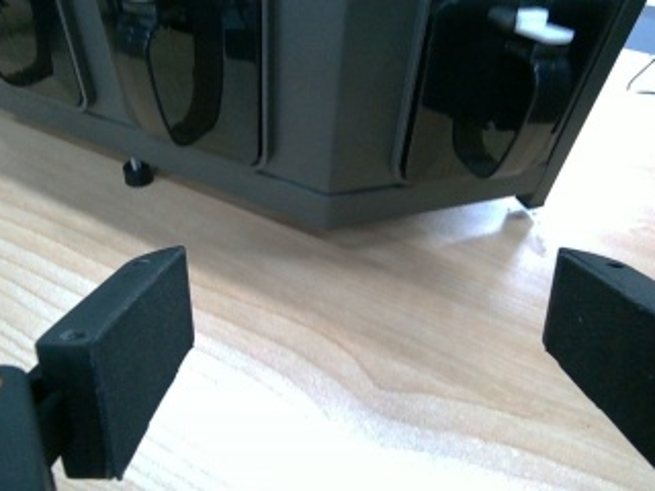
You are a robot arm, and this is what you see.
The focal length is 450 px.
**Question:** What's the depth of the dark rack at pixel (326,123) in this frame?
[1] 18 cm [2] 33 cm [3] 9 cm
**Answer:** 1

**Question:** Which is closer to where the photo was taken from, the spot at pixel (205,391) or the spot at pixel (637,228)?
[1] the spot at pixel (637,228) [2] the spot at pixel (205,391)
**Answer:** 2

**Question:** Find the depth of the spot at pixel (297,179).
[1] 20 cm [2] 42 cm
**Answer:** 1

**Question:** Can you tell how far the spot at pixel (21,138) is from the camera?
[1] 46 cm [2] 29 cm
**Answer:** 2

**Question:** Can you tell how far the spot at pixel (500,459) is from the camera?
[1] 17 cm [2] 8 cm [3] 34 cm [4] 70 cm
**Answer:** 1

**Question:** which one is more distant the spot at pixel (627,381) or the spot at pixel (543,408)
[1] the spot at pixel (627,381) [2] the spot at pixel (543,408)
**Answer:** 2

